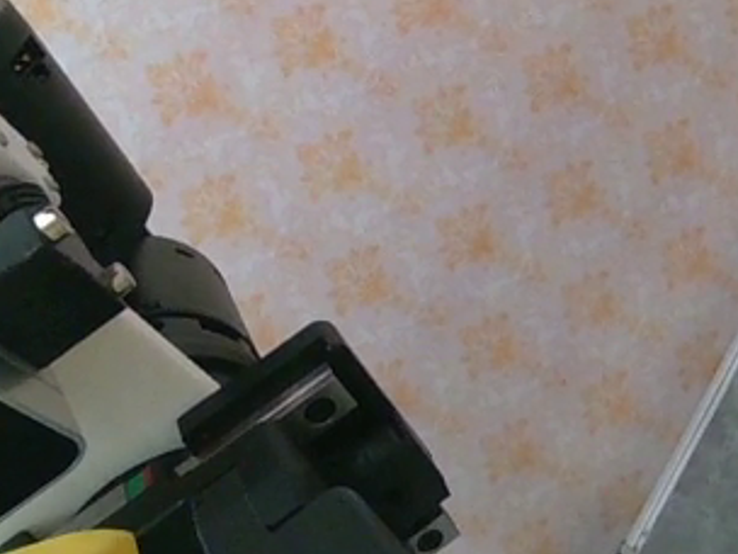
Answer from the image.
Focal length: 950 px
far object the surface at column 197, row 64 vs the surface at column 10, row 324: The surface at column 197, row 64.
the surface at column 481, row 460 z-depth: 31.6 inches.
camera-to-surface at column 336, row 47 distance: 27.7 inches.
